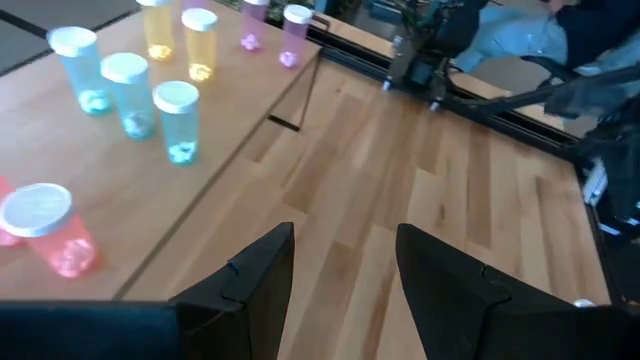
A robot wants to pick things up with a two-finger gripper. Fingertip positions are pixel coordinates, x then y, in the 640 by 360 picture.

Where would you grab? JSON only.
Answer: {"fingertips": [[142, 128], [215, 125]]}

